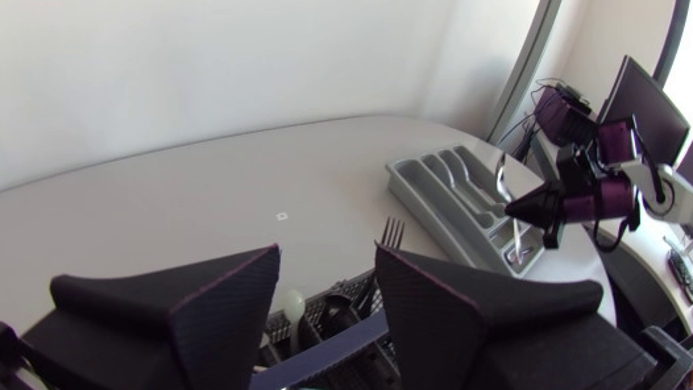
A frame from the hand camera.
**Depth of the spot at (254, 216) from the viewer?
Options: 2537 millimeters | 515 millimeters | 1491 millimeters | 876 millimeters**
515 millimeters

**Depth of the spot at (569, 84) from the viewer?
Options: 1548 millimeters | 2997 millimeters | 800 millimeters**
1548 millimeters

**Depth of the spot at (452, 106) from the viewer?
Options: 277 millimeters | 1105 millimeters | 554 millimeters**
1105 millimeters

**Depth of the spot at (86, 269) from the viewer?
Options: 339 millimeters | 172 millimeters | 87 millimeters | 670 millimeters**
339 millimeters

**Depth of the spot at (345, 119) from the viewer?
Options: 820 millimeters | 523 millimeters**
820 millimeters

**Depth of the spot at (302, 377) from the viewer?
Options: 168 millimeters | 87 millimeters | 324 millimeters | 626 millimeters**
168 millimeters

